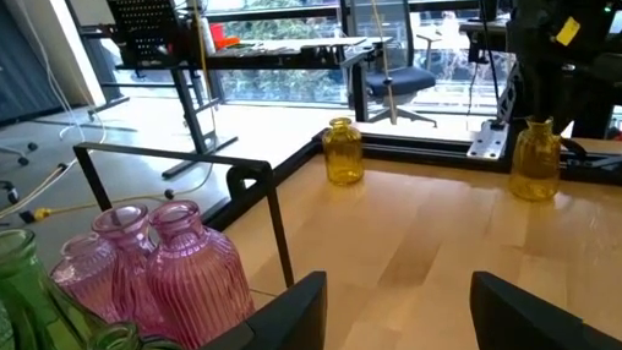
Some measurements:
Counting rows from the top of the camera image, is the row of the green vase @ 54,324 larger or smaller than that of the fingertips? larger
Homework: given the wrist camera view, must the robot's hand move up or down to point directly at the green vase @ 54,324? down
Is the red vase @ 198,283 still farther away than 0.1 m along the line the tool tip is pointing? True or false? true
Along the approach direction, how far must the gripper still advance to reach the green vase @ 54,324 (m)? ~0.115 m
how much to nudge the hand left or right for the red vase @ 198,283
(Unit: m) 0.118 m to the left
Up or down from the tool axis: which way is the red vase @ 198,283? down
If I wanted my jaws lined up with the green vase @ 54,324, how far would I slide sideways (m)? 0.206 m to the left
